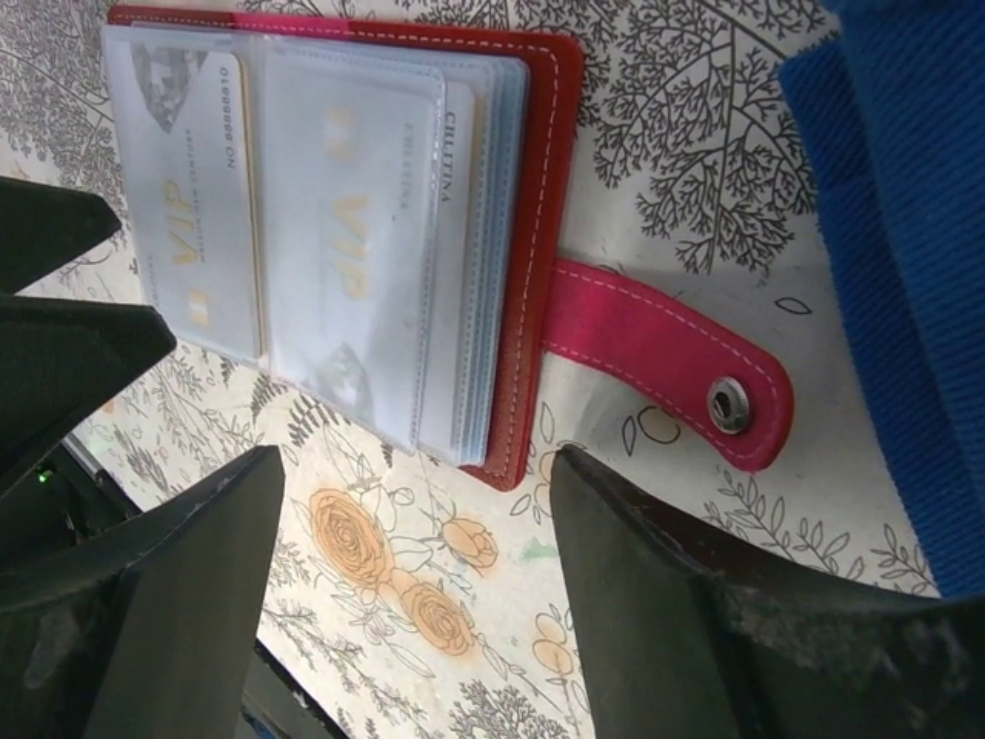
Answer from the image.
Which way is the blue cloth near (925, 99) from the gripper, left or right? It's right for the blue cloth near (925, 99).
